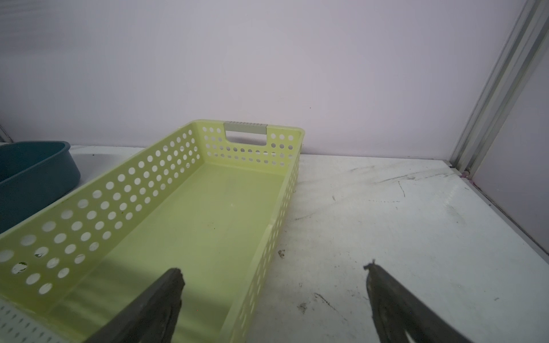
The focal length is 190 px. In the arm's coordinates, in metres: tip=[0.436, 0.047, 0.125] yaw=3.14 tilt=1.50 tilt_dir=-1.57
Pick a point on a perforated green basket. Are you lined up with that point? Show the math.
Perforated green basket: pixel (189, 206)
Spot straight below the gripper: below the picture
Offset right in the picture ≈ -0.123 m
Offset up in the picture ≈ 0.166 m
Picture right, in the arm's axes = (cos(yaw), sin(yaw)) = (cos(3.14), sin(3.14)) = (-1.000, 0.002)
Picture up, in the arm's axes = (-sin(yaw), cos(yaw)) = (-0.002, -1.000)
Move = offset right * picture right + offset up * picture up = -0.123 * (-1.000, 0.002) + 0.166 * (-0.002, -1.000) = (0.123, -0.166) m
New position = tip + move = (0.436, 0.047) + (0.123, -0.166) = (0.559, -0.119) m
Distance to move = sqrt(0.123^2 + (-0.166)^2) = 0.207 m
Lined up (within 0.02 m)? 0.207 >= 0.02, so no
